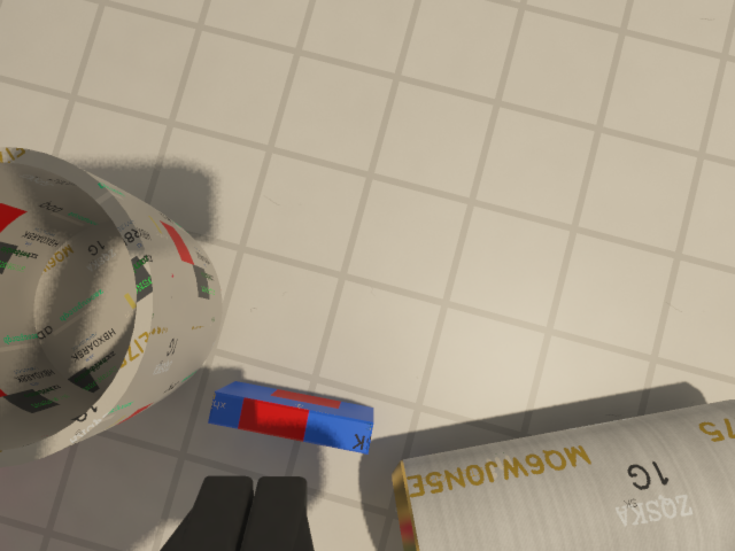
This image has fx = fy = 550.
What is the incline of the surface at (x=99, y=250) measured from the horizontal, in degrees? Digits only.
0

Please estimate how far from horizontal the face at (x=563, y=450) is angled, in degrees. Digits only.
65

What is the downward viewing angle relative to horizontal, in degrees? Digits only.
86

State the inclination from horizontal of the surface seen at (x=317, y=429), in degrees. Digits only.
0

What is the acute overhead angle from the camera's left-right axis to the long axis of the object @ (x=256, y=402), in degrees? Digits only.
11

